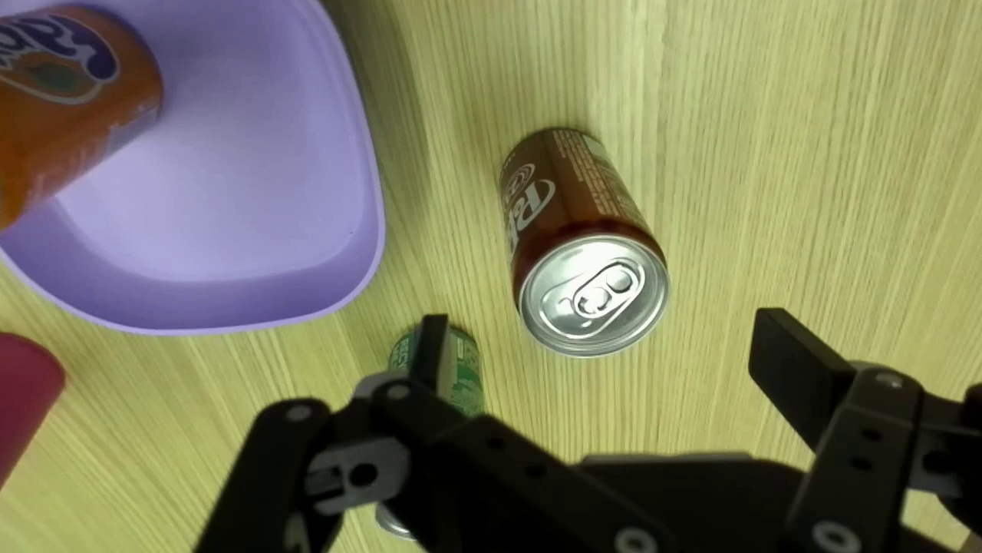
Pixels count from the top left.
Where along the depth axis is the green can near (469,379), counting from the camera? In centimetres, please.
Approximately 30.3 cm.

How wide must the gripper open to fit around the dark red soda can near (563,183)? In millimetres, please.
Approximately 54 mm.

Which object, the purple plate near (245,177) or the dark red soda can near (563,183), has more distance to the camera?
The purple plate.

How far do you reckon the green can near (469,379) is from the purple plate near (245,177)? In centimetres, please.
Approximately 15.3 cm.

